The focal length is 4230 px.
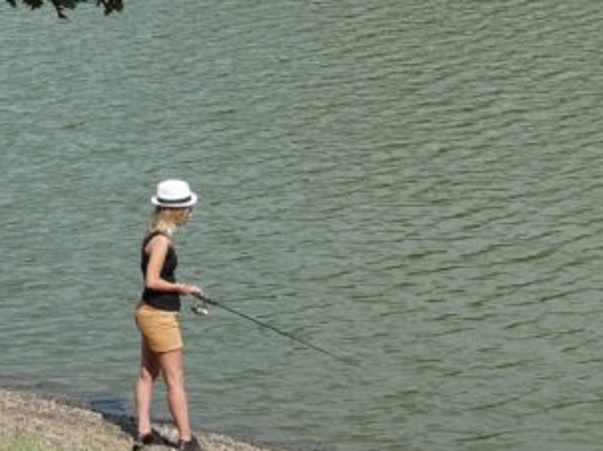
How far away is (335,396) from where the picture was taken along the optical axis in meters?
32.5

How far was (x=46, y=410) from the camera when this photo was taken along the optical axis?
30105mm

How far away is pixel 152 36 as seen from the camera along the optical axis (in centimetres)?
5453

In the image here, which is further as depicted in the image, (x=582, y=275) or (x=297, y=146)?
(x=297, y=146)

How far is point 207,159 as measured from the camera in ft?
145

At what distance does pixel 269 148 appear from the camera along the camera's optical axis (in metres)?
45.2

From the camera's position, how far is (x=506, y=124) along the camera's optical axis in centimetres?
4726

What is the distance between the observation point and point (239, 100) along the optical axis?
160 ft

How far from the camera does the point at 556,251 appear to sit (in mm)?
39229

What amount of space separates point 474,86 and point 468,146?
4516 millimetres

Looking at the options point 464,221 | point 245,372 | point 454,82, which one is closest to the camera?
point 245,372

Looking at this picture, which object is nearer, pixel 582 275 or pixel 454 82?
pixel 582 275

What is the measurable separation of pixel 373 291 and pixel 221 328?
6.84 ft

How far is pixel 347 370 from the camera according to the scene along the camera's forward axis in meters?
33.4

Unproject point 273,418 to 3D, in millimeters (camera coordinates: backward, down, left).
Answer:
(-31552, 1441, 208)

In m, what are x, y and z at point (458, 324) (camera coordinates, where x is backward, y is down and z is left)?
(-35.50, 0.84, -1.32)

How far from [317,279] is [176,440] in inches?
375

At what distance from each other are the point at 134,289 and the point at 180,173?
6778mm

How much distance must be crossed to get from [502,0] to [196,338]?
23.7 m

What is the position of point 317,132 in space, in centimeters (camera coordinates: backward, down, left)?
(-4635, -103, -17)

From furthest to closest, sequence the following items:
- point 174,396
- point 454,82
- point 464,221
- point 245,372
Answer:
point 454,82, point 464,221, point 245,372, point 174,396

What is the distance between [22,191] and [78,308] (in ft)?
21.1

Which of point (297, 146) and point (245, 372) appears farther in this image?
point (297, 146)
